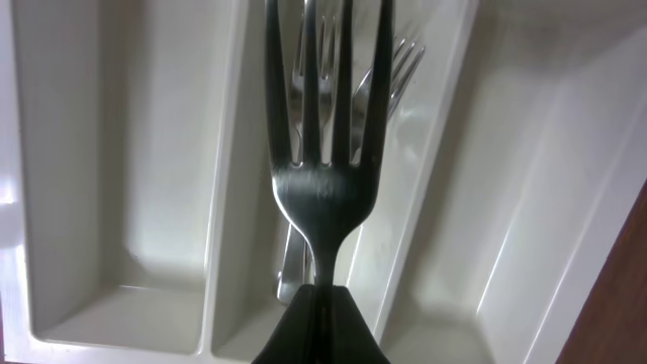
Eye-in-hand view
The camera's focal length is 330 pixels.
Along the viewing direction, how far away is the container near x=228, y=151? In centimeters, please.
Close to 17.4 centimeters.
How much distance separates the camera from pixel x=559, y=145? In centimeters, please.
20.8 centimeters or so.
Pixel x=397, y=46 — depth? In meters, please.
That's 0.195 meters.
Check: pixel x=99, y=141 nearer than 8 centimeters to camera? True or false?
false
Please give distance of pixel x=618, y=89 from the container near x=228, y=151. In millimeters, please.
That's roughly 216 millimeters.
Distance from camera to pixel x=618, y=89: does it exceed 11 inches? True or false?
false
